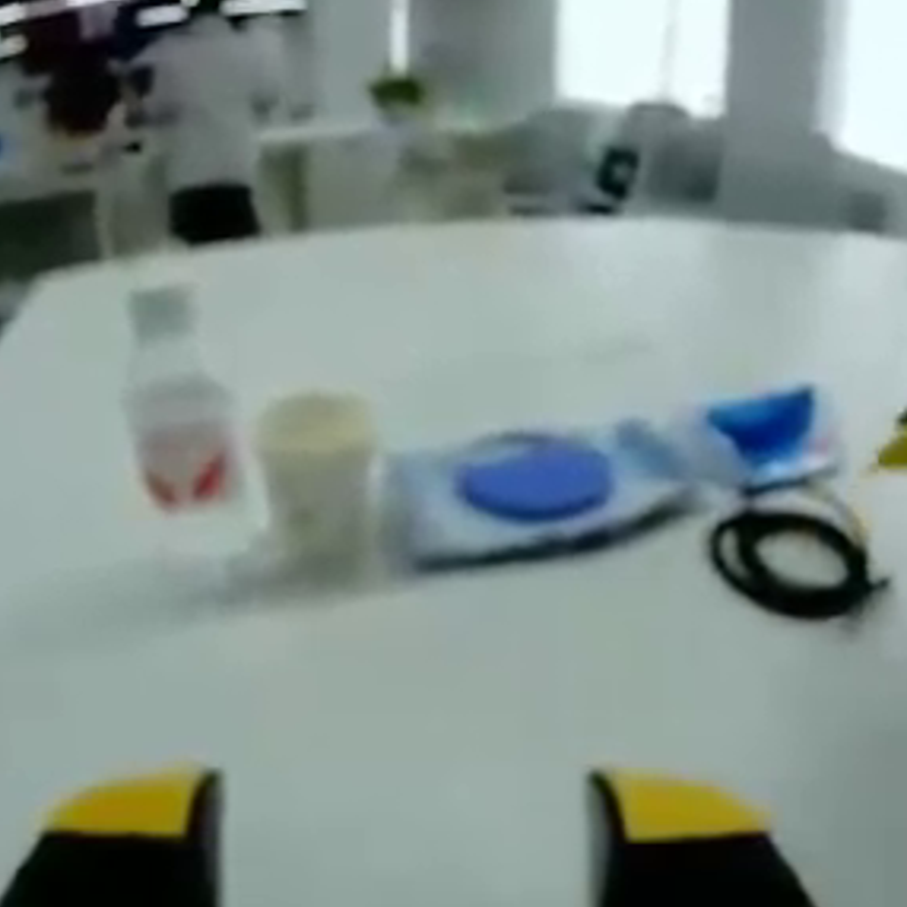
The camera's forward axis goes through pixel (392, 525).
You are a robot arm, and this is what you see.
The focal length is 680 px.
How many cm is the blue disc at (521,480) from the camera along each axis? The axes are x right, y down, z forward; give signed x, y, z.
(8.2, -1.2, 44.0)
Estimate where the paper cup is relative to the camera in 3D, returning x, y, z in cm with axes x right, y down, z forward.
(-4.1, -3.0, 35.7)
